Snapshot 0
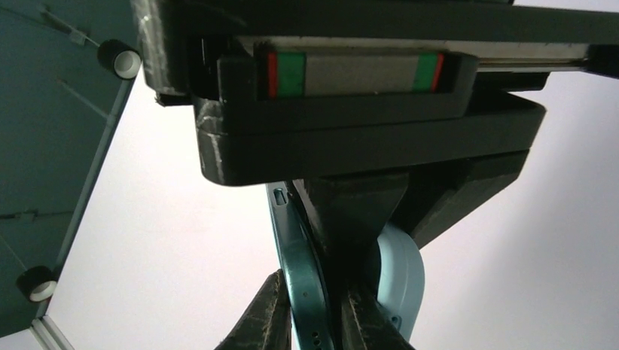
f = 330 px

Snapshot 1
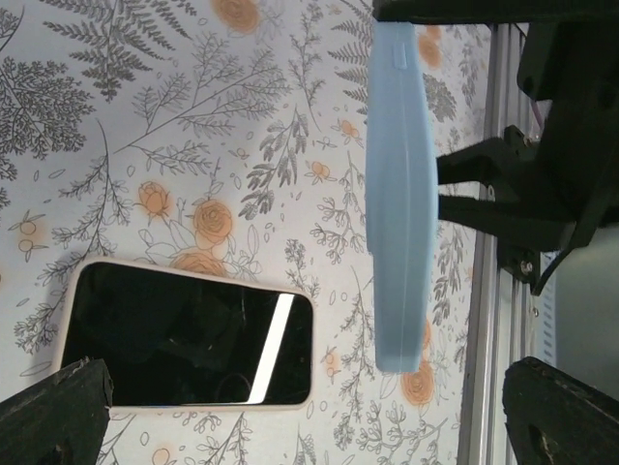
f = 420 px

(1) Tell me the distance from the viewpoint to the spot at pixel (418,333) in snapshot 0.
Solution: The camera is 421 millimetres from the spot at pixel (418,333) in snapshot 0.
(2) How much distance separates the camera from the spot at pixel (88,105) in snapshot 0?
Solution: Approximately 2535 millimetres.
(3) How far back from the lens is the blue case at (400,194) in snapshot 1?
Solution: Approximately 95 millimetres.
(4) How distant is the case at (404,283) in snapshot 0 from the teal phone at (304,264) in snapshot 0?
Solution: 23 millimetres
